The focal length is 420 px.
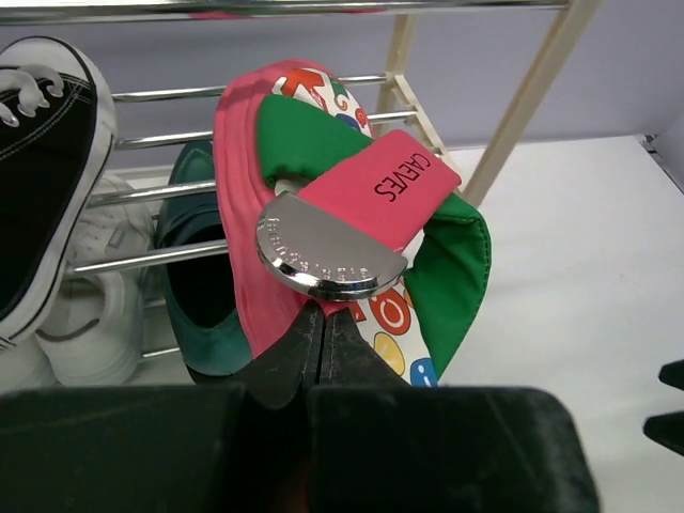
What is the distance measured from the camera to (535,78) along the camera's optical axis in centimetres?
23.5

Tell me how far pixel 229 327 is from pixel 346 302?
21.2 centimetres

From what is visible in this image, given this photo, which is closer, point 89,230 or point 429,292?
point 429,292

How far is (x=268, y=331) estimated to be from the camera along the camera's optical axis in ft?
0.481

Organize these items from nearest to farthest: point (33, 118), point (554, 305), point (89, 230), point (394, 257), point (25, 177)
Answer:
point (394, 257), point (25, 177), point (33, 118), point (89, 230), point (554, 305)

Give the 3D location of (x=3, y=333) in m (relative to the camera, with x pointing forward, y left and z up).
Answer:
(0.216, 0.178, -0.037)

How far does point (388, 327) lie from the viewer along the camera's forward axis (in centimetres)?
18.1

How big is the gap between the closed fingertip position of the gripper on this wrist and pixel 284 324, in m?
0.017

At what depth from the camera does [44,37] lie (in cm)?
31.9

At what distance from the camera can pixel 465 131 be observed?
0.634 m

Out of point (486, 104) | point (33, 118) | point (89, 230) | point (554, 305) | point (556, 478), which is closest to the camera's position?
point (556, 478)

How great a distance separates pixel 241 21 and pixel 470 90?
0.313 m

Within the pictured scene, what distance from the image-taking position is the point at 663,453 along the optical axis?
439 millimetres

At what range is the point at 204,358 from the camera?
1.117 ft

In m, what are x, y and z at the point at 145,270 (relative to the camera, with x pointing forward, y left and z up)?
(0.431, 0.206, -0.009)

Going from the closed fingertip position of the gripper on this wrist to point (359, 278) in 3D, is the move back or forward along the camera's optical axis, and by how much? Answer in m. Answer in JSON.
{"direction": "back", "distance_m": 0.021}

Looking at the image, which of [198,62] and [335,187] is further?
[198,62]

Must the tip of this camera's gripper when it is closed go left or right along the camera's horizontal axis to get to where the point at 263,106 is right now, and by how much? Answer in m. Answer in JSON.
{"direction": "left", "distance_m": 0.029}

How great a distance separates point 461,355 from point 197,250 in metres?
0.321

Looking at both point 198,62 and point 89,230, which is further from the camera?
point 198,62

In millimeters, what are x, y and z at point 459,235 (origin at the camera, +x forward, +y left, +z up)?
(197, -54, 13)

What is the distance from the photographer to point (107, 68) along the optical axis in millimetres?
447

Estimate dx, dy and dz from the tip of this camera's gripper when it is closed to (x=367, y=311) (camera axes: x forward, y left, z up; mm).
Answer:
(26, -15, -4)

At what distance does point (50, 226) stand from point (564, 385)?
19.82 inches

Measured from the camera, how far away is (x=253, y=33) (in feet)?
1.471

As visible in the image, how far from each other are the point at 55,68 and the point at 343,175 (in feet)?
0.892

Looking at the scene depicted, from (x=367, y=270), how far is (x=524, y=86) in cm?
18.5
